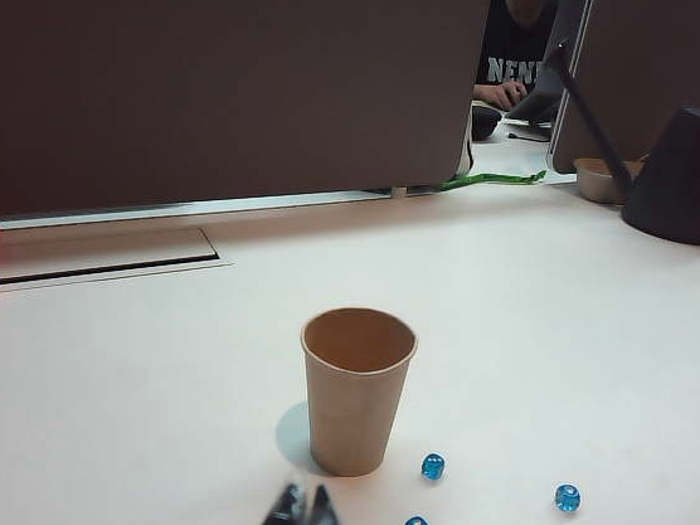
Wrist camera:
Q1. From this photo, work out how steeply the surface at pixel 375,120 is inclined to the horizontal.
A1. 87 degrees.

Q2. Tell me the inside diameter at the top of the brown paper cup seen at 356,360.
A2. 6.9 centimeters.

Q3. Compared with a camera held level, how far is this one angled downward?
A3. 26 degrees.

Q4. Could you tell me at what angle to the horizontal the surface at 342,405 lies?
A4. 81 degrees.

